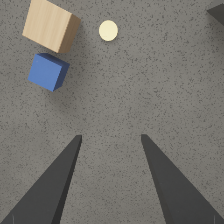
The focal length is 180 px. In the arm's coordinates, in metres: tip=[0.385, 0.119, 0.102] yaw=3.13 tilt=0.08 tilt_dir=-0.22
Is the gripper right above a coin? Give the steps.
Coin: pixel (108, 30)
Going straight down, the gripper lands at: (116, 105)
Error right in the image ≈ -0.008 m
Error up in the image ≈ 0.078 m
Image right, in the arm's axes = (cos(yaw), sin(yaw)) = (cos(3.13), sin(3.13)) = (-1.000, 0.012)
Image up, in the arm's axes = (-sin(yaw), cos(yaw)) = (-0.012, -1.000)
Move = error right × image right + error up × image up = -0.008 × (-1.000, 0.012) + 0.078 × (-0.012, -1.000) = (0.007, -0.078) m
New position = tip + move = (0.385, 0.119) + (0.007, -0.078) = (0.392, 0.041) m
Length of the move = √(0.007² + (-0.078)²) = 0.078 m
Lined up (within 0.02 m)? 0.078 ≥ 0.02, so no
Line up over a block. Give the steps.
Block: pixel (51, 26)
Going straight down, the gripper lands at: (116, 105)
Error right in the image ≈ -0.054 m
Error up in the image ≈ 0.079 m
Image right, in the arm's axes = (cos(yaw), sin(yaw)) = (cos(3.13), sin(3.13)) = (-1.000, 0.012)
Image up, in the arm's axes = (-sin(yaw), cos(yaw)) = (-0.012, -1.000)
Move = error right × image right + error up × image up = -0.054 × (-1.000, 0.012) + 0.079 × (-0.012, -1.000) = (0.053, -0.080) m
New position = tip + move = (0.385, 0.119) + (0.053, -0.080) = (0.438, 0.039) m
Length of the move = √(0.053² + (-0.080)²) = 0.096 m
Lined up before the move (within 0.02 m)? 0.096 ≥ 0.02, so no
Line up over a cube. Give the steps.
Cube: pixel (48, 71)
Going straight down, the gripper lands at: (116, 105)
Error right in the image ≈ -0.064 m
Error up in the image ≈ 0.041 m
Image right, in the arm's axes = (cos(yaw), sin(yaw)) = (cos(3.13), sin(3.13)) = (-1.000, 0.012)
Image up, in the arm's axes = (-sin(yaw), cos(yaw)) = (-0.012, -1.000)
Move = error right × image right + error up × image up = -0.064 × (-1.000, 0.012) + 0.041 × (-0.012, -1.000) = (0.064, -0.042) m
New position = tip + move = (0.385, 0.119) + (0.064, -0.042) = (0.449, 0.077) m
Length of the move = √(0.064² + (-0.042)²) = 0.077 m
Lined up before the move (within 0.02 m)? 0.077 ≥ 0.02, so no
